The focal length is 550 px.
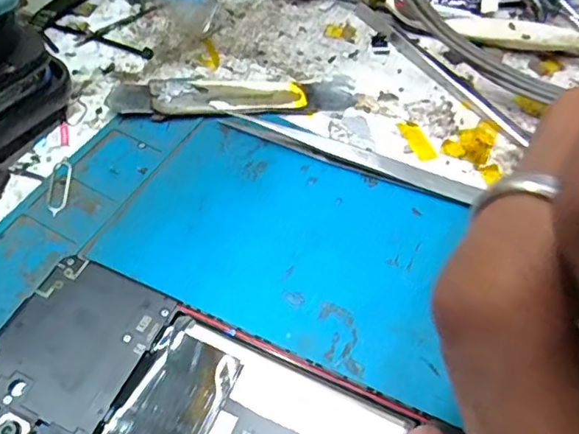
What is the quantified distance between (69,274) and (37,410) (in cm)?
4.8

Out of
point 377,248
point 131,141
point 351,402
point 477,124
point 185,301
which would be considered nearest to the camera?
point 351,402

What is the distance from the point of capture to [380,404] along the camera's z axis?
175mm

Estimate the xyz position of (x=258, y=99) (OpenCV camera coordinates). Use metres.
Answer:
(-0.015, -0.056, 0.261)

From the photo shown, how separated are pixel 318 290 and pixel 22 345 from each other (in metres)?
0.103

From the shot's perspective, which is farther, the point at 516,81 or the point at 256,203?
the point at 516,81

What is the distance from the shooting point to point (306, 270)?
0.211m

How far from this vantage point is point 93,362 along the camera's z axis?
175 mm

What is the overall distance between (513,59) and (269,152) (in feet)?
0.496

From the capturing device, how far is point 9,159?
23.2cm

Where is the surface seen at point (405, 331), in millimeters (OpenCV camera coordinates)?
(42, 41, 196)

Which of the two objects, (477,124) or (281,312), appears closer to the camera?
(281,312)

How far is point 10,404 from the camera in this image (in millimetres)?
166

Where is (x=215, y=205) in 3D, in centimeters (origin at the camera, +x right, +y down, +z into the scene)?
(-3.1, -0.5, 22.7)

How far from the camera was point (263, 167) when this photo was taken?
0.785 ft

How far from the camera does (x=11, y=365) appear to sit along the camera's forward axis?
173 millimetres

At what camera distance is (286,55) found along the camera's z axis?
0.290 metres

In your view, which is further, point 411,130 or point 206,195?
point 411,130

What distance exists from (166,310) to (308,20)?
0.195 metres

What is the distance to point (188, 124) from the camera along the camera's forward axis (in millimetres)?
250

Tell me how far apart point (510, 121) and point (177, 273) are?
0.174 metres

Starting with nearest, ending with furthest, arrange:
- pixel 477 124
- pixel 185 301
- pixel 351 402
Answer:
1. pixel 351 402
2. pixel 185 301
3. pixel 477 124

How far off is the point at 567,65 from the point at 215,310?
0.236m
